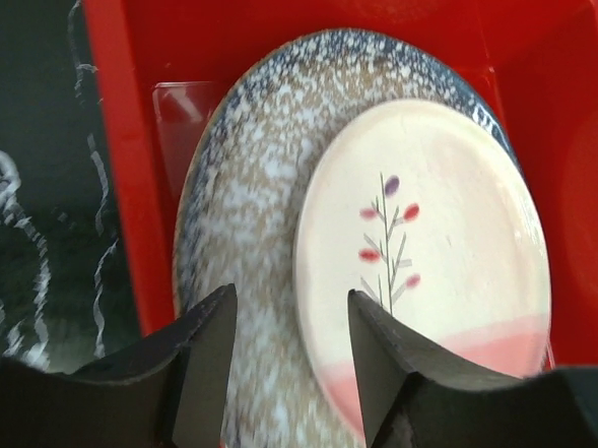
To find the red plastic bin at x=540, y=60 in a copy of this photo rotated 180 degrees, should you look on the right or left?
Left.
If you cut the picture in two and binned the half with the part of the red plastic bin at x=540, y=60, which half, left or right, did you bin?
Right.
